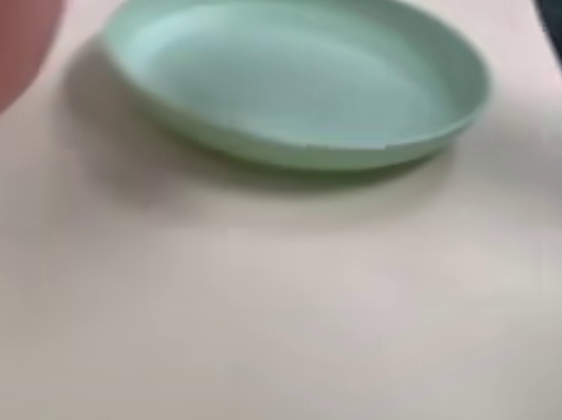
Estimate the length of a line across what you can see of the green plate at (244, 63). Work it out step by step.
Physical size ≈ 18.7 cm
Edge pixels: (105, 40), (485, 103)
Size in pixels = √((485 - 105)² + (103 - 40)²) = 385 px
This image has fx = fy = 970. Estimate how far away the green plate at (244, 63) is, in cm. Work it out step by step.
Distance from the camera = focal length · physical size / size in pixels = 970 · 18.7 / 385 = 47.1 cm
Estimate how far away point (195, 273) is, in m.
0.354
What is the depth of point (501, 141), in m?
0.467
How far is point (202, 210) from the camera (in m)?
0.390
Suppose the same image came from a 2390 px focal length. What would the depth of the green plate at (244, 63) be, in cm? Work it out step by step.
Distance from the camera = focal length · physical size / size in pixels = 2390 · 18.7 / 385 = 116.1 cm
